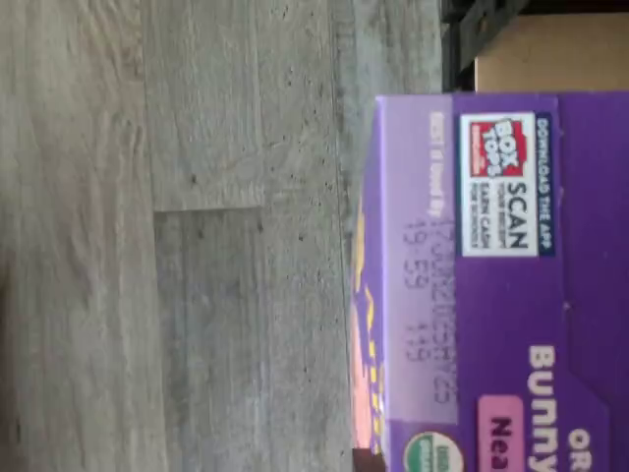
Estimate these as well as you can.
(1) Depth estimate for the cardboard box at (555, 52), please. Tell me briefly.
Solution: Along the camera's viewing axis, the cardboard box at (555, 52) is 0.39 m out.
